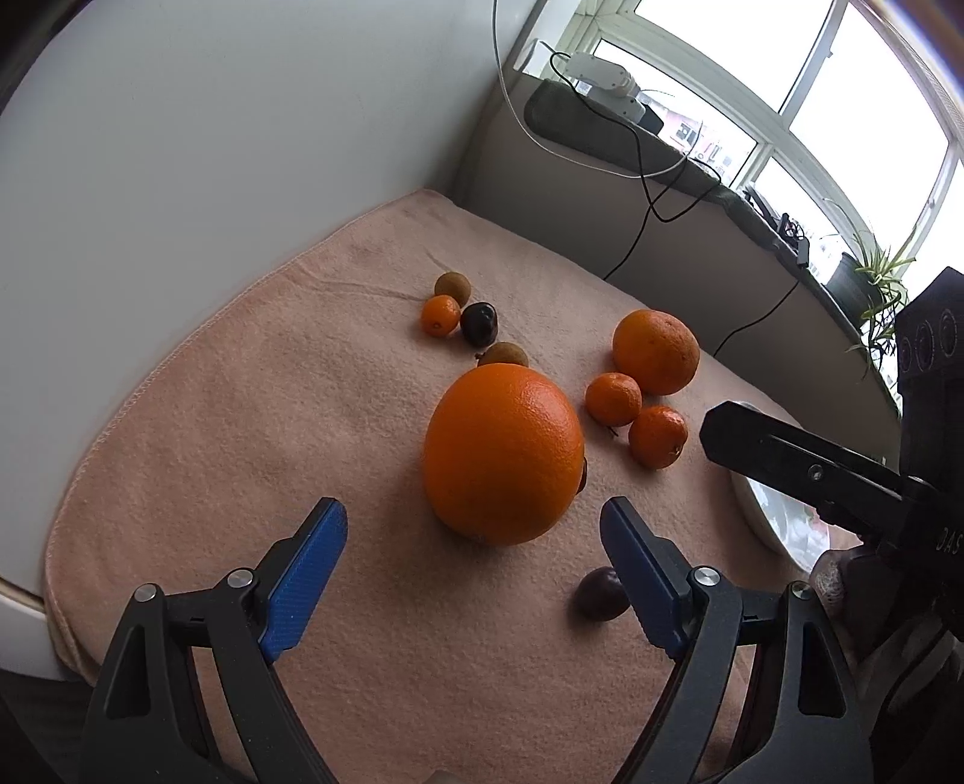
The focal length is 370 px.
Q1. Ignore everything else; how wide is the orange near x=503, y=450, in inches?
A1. 2.3 in

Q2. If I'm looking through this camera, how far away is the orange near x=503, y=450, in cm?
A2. 12.0 cm

